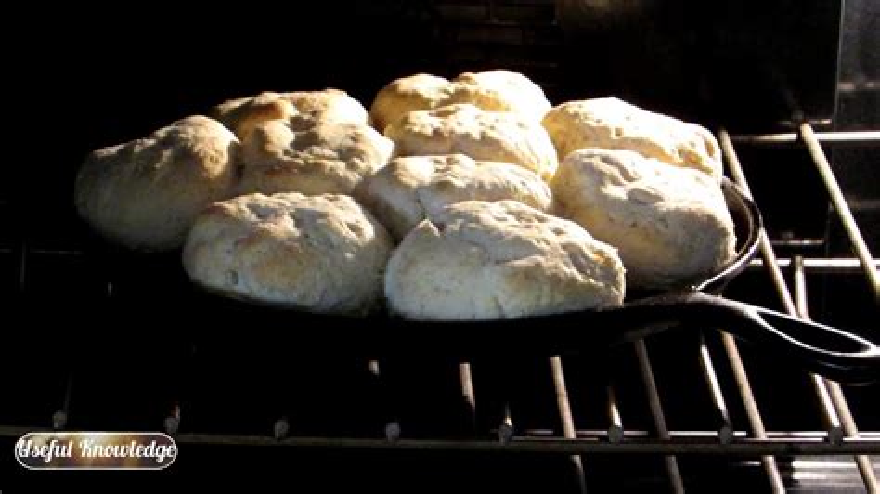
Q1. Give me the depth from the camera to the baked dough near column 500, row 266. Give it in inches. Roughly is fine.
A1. 33

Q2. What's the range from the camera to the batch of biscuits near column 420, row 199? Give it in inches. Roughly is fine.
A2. 35

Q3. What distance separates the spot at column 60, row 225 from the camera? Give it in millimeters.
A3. 976

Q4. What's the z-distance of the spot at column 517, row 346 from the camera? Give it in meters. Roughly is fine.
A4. 0.83

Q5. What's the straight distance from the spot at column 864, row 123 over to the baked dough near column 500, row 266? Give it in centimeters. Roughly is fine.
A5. 31

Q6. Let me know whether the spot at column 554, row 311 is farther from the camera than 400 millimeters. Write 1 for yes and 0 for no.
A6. 1

